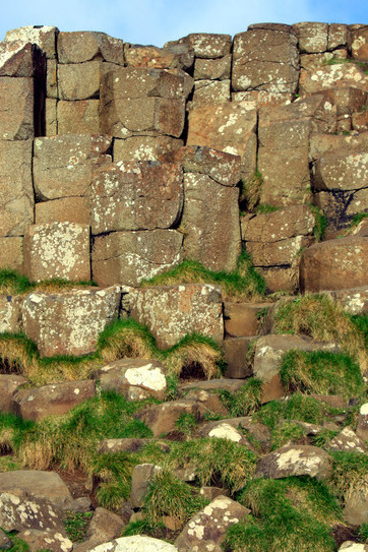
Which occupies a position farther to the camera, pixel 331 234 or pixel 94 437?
pixel 331 234

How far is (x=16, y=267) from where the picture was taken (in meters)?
12.0

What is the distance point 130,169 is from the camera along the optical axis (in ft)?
37.2

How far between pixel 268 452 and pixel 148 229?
4880mm

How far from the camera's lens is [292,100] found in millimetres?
13960

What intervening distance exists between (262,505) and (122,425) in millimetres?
2538

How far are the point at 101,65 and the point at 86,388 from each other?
6.55 meters

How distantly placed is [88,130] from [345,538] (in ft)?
29.8

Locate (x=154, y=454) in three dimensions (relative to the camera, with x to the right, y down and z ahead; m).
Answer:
(-0.28, 1.69, 7.36)

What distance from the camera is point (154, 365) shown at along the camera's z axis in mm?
9207

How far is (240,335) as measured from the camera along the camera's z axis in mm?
10644

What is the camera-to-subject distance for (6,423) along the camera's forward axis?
8909mm

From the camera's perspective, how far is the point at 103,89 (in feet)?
43.3

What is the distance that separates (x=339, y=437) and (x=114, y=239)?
518 cm

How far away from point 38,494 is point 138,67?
8.06 metres

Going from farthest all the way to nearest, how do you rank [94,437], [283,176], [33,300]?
[283,176] → [33,300] → [94,437]

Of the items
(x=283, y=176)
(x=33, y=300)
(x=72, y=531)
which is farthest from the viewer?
(x=283, y=176)

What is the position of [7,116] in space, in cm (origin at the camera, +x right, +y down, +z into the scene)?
(-267, -241, 1213)

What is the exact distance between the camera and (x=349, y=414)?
795 centimetres

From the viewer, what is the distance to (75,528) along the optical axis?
6.79 meters

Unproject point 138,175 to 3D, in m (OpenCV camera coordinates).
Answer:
(-0.64, -1.42, 11.31)

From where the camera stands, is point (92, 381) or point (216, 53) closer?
point (92, 381)

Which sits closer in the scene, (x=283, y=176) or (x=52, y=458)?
(x=52, y=458)
